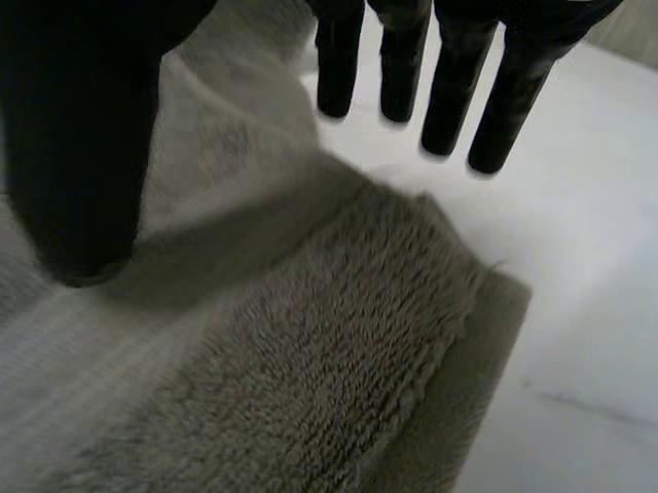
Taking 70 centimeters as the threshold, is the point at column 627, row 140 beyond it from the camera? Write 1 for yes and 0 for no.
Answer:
0
